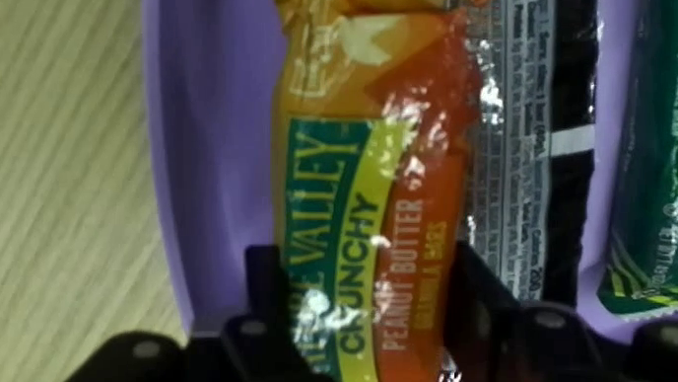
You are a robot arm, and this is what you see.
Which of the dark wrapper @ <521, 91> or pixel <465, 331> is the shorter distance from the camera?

pixel <465, 331>

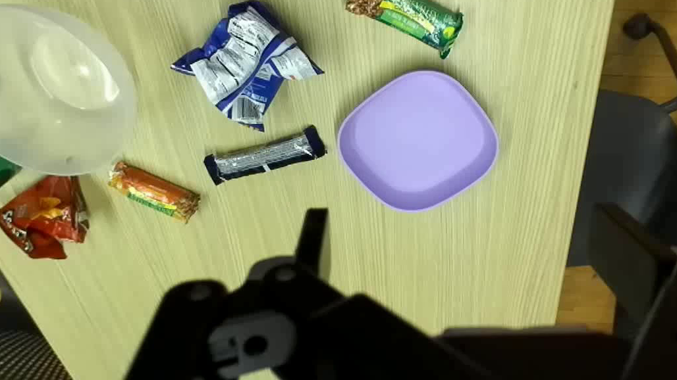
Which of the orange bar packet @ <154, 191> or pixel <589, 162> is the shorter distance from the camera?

the orange bar packet @ <154, 191>

